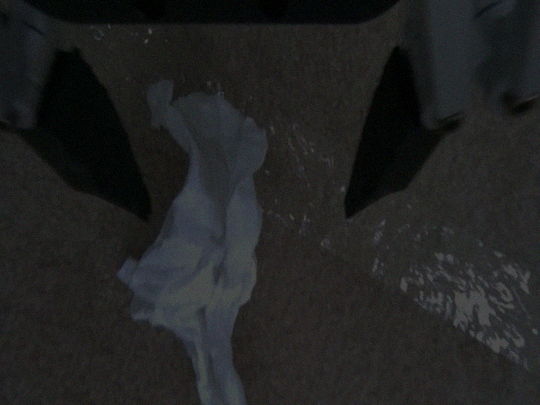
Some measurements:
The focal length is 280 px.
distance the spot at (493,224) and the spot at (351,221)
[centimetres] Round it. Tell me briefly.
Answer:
Somewhere around 7 centimetres.
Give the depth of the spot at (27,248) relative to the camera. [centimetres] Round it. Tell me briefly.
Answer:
Depth: 12 centimetres.
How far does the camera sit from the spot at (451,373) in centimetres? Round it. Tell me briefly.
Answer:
14 centimetres from the camera.
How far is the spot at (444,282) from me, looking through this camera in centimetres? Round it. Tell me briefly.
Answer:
Looks like 13 centimetres.
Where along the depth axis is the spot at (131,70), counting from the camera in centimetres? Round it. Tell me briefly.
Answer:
12 centimetres from the camera.
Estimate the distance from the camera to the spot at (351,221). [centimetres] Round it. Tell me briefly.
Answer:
Roughly 13 centimetres.
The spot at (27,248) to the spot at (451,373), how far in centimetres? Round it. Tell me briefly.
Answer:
Straight line: 20 centimetres.
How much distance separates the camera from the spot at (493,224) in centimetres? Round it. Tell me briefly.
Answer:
Its depth is about 14 centimetres.
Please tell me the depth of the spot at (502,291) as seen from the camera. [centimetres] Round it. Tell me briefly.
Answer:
Close to 14 centimetres.
